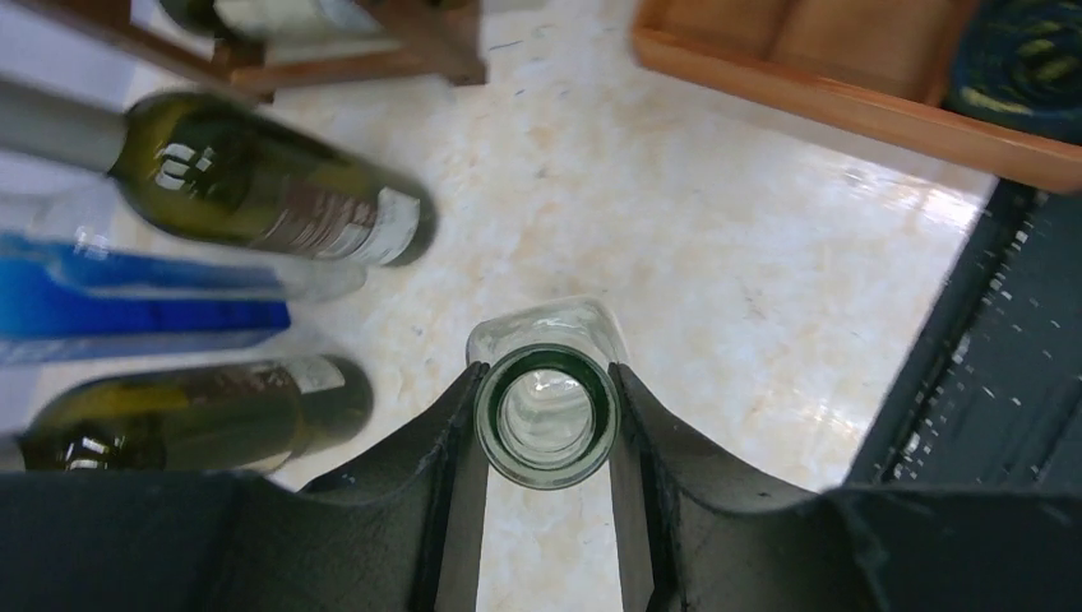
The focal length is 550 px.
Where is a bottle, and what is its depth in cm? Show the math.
Location: (227, 179)
Endpoints: (203, 241), (227, 100)
Size in the image = sqrt((227 - 203)^2 + (241 - 100)^2) = 143 px
Real size ≈ 6.7 cm
Depth = focal length * real size / size in the image = 550 * 6.7 / 143 = 25.8 cm
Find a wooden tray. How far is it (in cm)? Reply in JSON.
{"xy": [840, 60], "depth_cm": 33.8}
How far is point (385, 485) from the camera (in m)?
0.071
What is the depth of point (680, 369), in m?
0.370
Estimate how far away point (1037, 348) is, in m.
0.307
